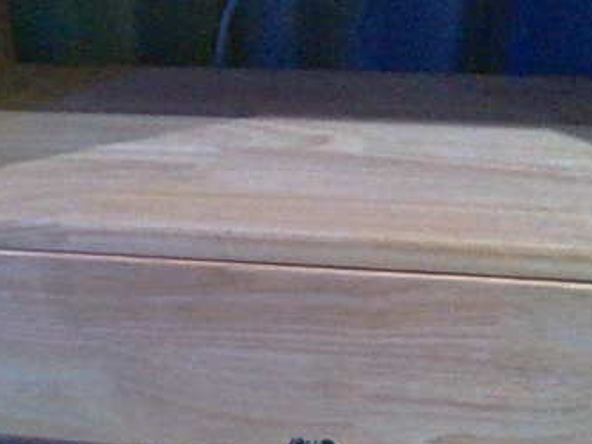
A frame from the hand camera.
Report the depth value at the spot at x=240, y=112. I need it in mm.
Roughly 508 millimeters.
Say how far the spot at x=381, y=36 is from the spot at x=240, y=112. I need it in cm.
About 22.5 centimeters.
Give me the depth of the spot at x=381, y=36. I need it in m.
Roughly 0.677 meters.
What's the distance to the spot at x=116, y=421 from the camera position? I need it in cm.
It's 40.1 centimeters away.
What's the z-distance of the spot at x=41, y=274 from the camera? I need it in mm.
About 356 millimeters from the camera.
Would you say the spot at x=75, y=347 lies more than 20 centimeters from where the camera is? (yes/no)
yes
